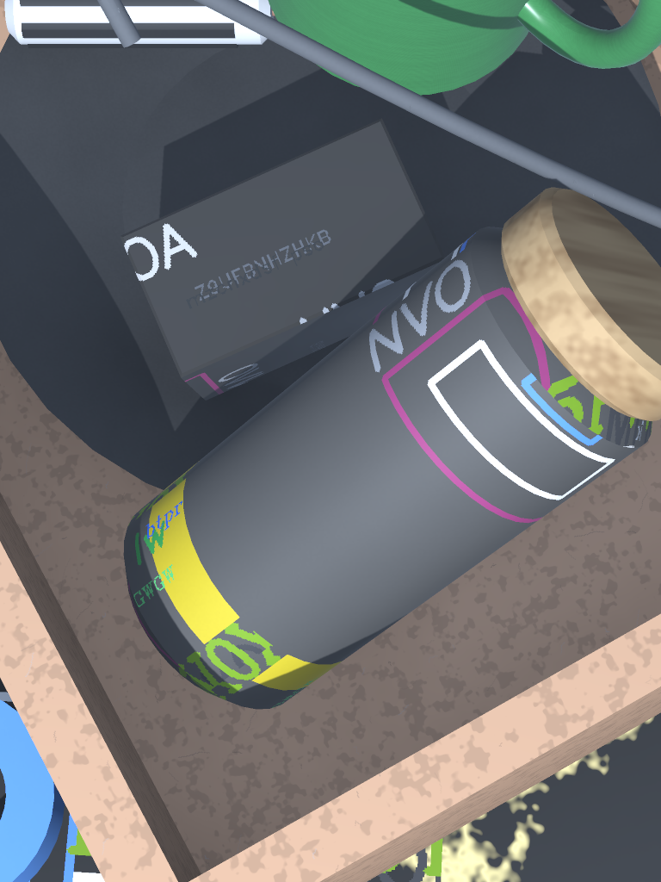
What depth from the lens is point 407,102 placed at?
1.370ft

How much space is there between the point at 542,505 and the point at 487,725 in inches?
2.28

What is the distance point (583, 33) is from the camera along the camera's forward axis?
0.497m

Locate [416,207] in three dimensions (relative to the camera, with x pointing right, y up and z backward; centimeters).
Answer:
(2.2, 6.0, -48.9)

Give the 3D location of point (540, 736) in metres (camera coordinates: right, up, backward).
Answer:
(0.044, -0.062, -0.401)

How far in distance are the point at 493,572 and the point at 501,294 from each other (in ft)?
0.438

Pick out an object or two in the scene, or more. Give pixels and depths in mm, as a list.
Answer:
- box [284,260]: 490 mm
- screwdriver [146,15]: 532 mm

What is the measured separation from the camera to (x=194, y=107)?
56.4 centimetres

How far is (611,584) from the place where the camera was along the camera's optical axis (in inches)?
20.79

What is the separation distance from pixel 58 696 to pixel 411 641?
0.474ft

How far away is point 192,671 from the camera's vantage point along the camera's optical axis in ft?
1.519

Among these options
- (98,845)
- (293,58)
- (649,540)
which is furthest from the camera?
(293,58)

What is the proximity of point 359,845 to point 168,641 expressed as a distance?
0.288 feet

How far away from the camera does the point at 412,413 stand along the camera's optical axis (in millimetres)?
423

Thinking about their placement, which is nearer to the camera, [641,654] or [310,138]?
[641,654]

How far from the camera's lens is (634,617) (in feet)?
1.724

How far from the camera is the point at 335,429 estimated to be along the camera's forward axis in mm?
434

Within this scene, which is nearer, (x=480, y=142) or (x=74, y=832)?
(x=480, y=142)
